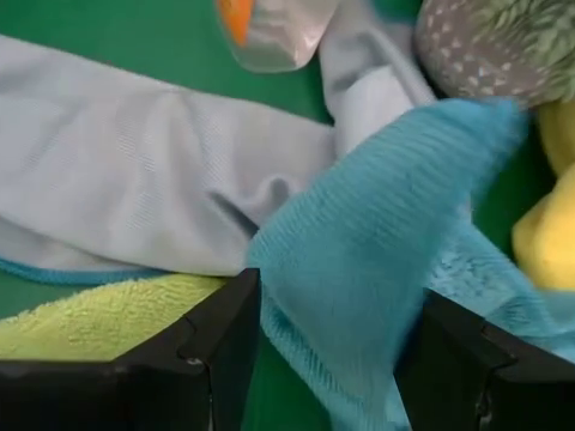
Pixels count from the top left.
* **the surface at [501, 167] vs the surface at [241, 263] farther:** surface at [501, 167]
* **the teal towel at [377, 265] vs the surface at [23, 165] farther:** surface at [23, 165]
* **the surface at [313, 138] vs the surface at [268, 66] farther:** surface at [268, 66]
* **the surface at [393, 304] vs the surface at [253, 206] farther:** surface at [253, 206]
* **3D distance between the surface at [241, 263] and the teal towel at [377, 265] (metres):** 0.064
